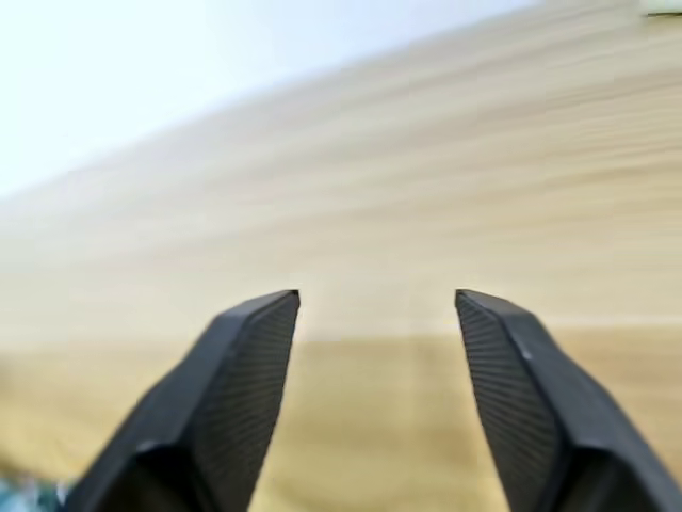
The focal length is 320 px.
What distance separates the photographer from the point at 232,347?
66 mm

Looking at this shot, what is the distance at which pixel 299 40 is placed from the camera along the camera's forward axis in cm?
50.5

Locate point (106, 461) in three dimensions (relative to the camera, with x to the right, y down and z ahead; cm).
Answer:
(-3.6, 2.8, 4.8)

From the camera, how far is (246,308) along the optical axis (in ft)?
0.26

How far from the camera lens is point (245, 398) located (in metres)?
0.07

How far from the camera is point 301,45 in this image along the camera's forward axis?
51.1 cm

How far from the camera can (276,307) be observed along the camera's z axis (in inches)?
3.36

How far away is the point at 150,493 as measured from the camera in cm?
5.1

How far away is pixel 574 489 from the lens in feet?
0.18

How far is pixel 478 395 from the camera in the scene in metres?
0.09
